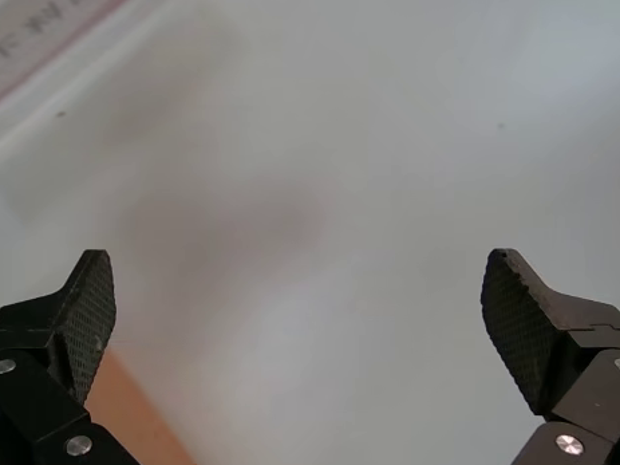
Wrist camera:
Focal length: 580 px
- Could you estimate how far point 489,217 is from the camera? Reply in plain English.
- The distance from the camera to point 489,217 is 414 mm.
- What's the length of the vector from point 489,217 to point 260,252? Reply in plain English.
- Going straight from point 489,217 to point 260,252 covers 159 mm.
- Is it more than 650 mm from the camera to point 512,173? Reply YES or NO.
- NO
